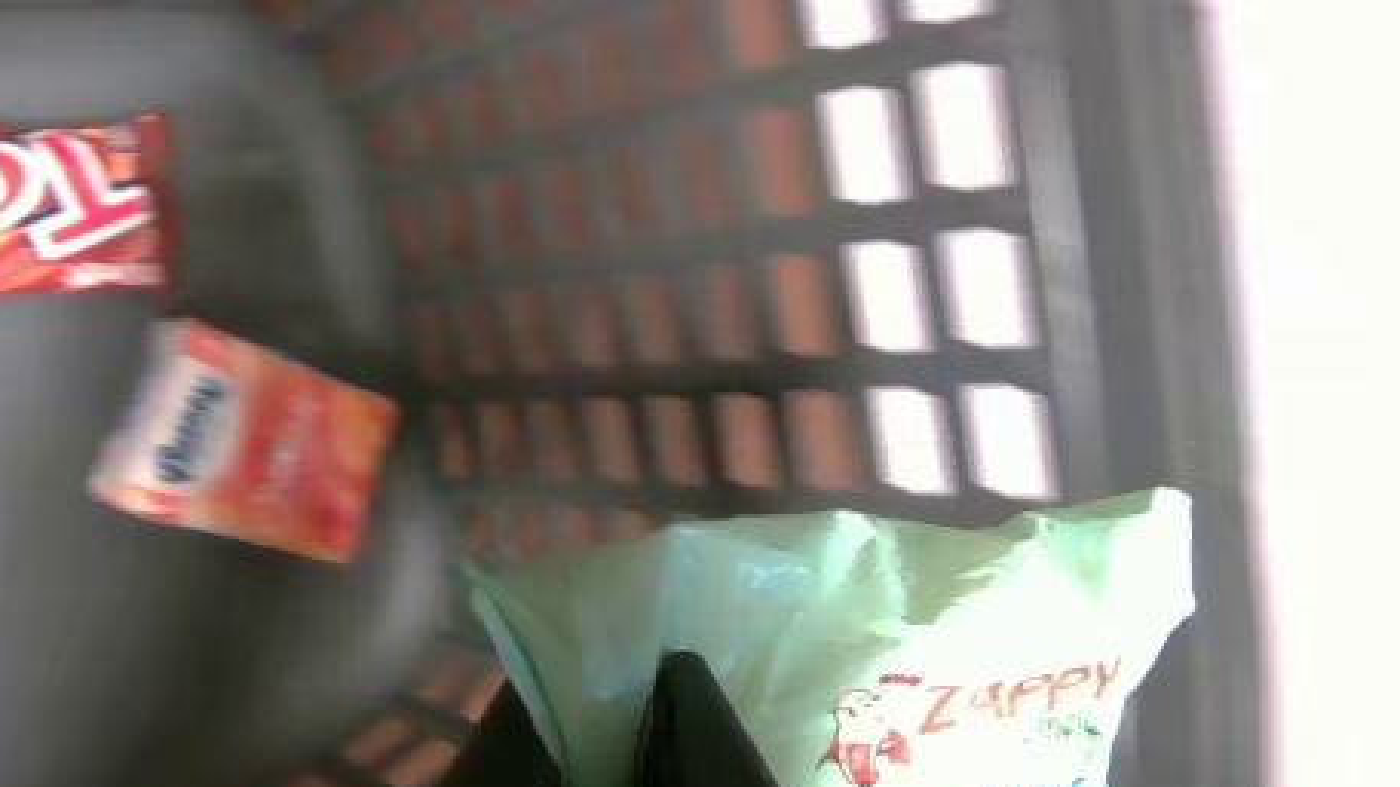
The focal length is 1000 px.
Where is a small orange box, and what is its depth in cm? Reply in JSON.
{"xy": [246, 448], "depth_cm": 27.9}
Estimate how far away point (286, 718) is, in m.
0.309
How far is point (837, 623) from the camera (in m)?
0.107
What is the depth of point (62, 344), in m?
0.270
